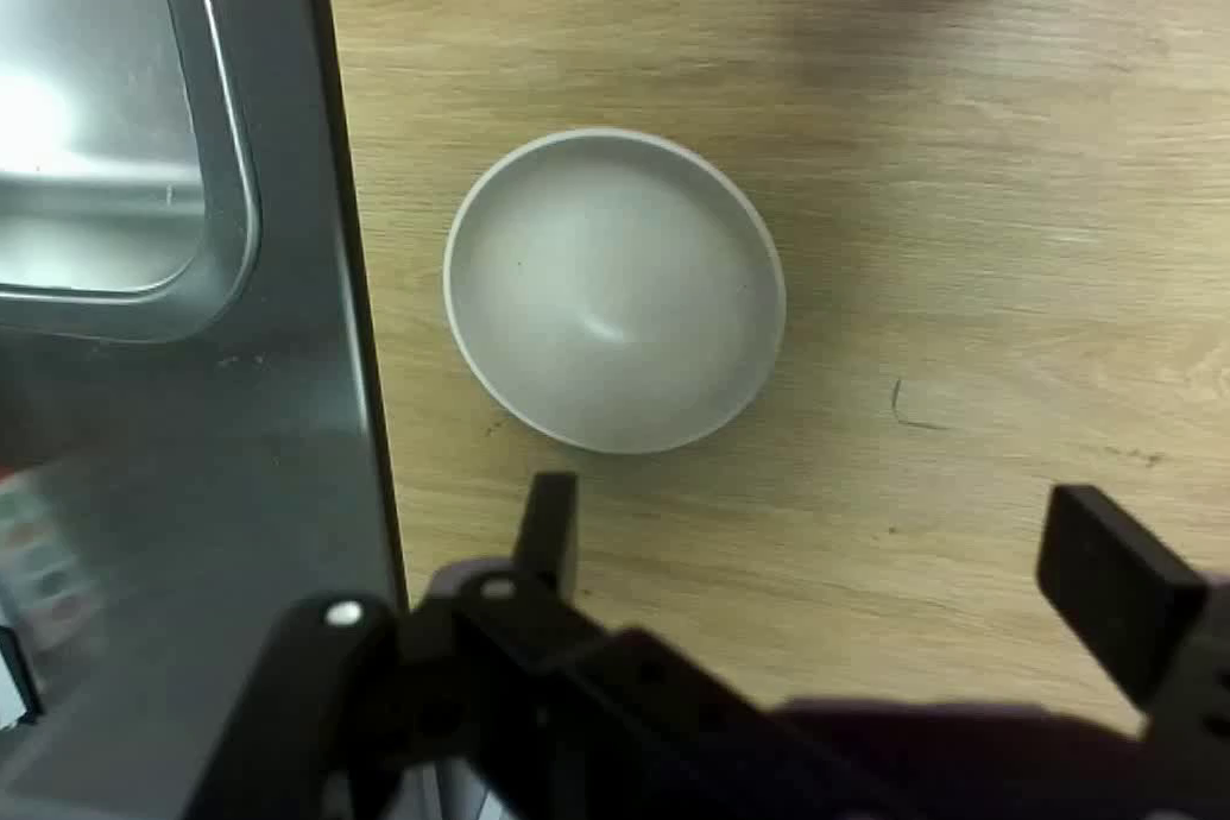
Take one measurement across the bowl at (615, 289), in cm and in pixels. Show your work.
Actual size ≈ 14.1 cm
Opposite edges: (614, 128), (614, 452)
Size in the image = 452 - 128 = 324 px
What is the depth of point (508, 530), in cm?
52.5
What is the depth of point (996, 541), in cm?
47.2
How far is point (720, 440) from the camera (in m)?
0.466
